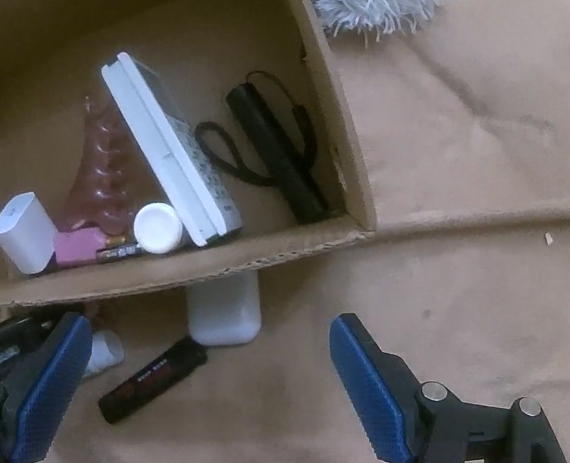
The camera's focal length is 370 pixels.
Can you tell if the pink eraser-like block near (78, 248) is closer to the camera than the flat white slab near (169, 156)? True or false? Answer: False
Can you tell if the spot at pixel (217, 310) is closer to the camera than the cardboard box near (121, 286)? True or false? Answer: False
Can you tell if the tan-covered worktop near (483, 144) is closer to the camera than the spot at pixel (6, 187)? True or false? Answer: True
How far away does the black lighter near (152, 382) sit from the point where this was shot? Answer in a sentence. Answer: The estimated depth of the black lighter near (152, 382) from the camera is 19cm.
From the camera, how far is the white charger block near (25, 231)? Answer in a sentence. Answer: The estimated depth of the white charger block near (25, 231) from the camera is 19cm.
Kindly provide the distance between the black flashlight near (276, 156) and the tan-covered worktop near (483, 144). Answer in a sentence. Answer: The distance of the black flashlight near (276, 156) from the tan-covered worktop near (483, 144) is about 13cm.
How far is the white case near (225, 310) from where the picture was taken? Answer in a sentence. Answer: Looking through the camera, the white case near (225, 310) is about 19cm away.
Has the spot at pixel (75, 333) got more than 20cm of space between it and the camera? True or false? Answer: False
